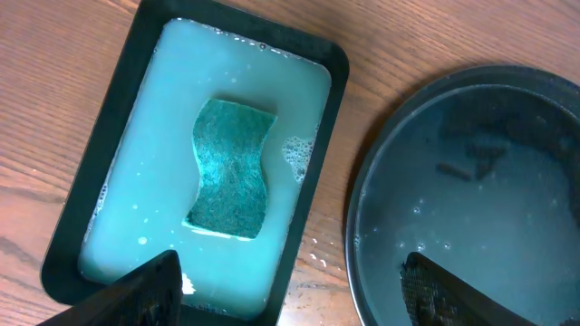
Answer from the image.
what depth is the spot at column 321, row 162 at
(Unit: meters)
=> It's 0.279 meters away.
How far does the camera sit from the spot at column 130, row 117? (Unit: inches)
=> The spot at column 130, row 117 sits about 10.6 inches away.
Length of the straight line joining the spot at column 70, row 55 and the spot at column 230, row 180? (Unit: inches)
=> That's roughly 7.6 inches.
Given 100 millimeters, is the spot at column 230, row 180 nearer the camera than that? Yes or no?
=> No.
